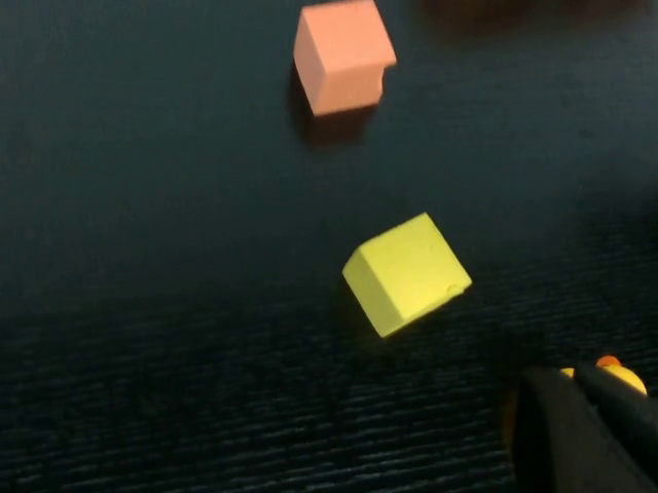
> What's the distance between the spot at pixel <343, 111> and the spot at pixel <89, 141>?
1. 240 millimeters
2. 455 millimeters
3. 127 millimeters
3. 127 millimeters
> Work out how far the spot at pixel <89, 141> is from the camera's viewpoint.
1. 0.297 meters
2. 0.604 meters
1. 0.297 meters
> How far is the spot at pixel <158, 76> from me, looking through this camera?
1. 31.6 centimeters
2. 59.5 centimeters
1. 31.6 centimeters
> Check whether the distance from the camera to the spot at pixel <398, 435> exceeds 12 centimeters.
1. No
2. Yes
2. Yes
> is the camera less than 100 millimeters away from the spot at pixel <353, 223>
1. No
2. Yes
1. No
